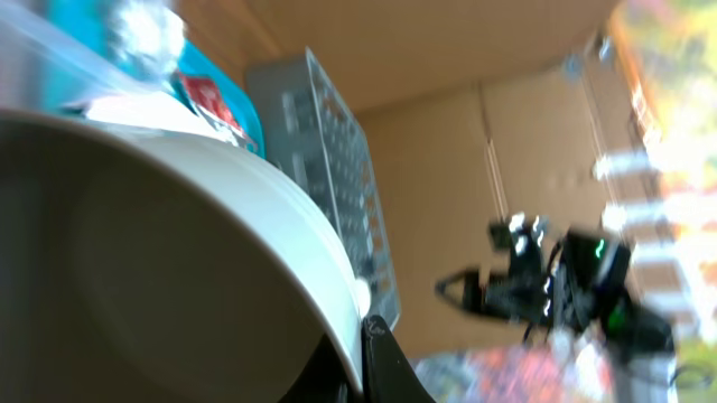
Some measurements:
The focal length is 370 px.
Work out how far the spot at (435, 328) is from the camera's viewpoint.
About 105.2 centimeters

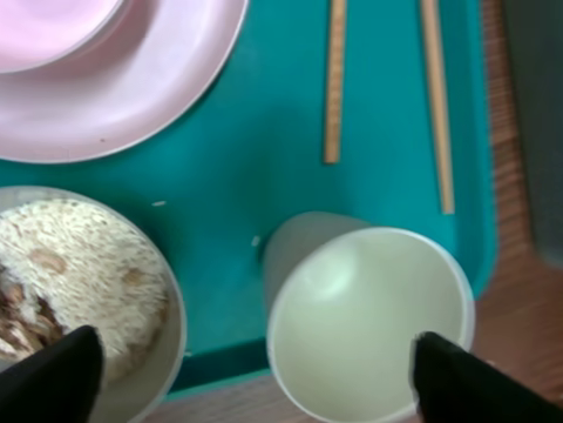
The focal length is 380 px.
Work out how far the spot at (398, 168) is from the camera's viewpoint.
About 21.8 centimeters

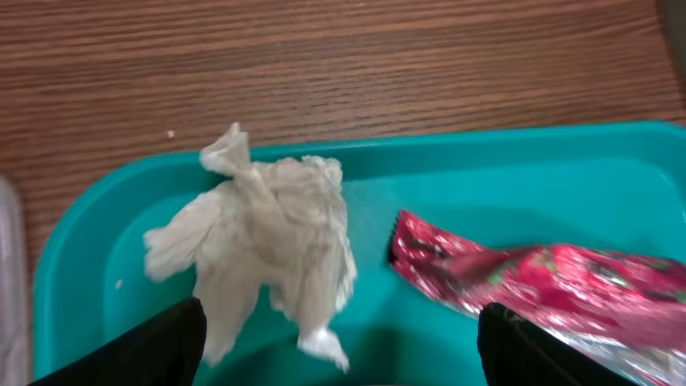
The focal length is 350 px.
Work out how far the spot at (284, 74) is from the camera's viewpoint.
About 16.3 centimeters

